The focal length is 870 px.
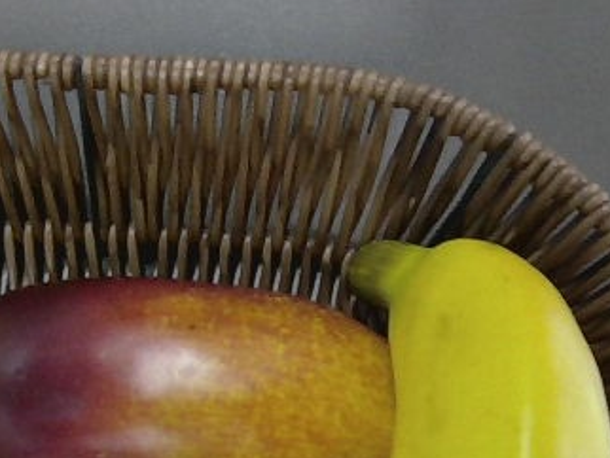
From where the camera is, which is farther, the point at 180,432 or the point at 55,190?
the point at 55,190

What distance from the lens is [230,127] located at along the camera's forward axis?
22.1 cm

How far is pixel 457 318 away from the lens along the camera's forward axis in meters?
0.164

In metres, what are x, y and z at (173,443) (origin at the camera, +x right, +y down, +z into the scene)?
(-0.027, 0.044, 0.176)

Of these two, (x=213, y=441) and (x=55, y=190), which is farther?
(x=55, y=190)

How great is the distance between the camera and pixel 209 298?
19.1cm

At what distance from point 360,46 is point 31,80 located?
9.5 cm

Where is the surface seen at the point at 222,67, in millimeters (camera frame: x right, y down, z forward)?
(-20, -38, 212)

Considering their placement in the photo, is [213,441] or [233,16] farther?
[233,16]

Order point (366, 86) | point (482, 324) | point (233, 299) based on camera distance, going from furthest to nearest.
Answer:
point (366, 86)
point (233, 299)
point (482, 324)

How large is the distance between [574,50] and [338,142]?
0.274ft

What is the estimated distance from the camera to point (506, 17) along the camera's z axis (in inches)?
10.30

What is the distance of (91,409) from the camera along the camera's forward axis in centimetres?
17.7

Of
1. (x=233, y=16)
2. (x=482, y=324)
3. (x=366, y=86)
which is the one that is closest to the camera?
(x=482, y=324)

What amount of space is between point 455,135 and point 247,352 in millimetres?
77

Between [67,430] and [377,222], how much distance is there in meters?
0.099

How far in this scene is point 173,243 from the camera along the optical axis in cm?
24.1

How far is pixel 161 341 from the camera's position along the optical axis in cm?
18.2

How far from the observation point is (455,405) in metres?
0.151

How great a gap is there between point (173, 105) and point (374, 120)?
0.050m

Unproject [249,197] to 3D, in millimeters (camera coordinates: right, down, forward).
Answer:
(-15, -8, 237)

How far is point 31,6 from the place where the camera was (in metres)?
0.262

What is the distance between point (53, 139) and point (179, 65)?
4.1 cm
